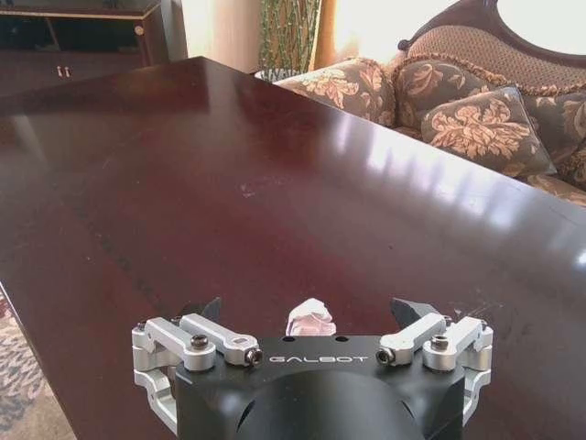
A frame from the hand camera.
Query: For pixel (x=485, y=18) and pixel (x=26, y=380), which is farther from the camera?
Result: pixel (x=485, y=18)
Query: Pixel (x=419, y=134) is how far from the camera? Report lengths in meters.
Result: 1.37 m
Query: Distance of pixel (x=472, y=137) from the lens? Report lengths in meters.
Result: 1.12 m
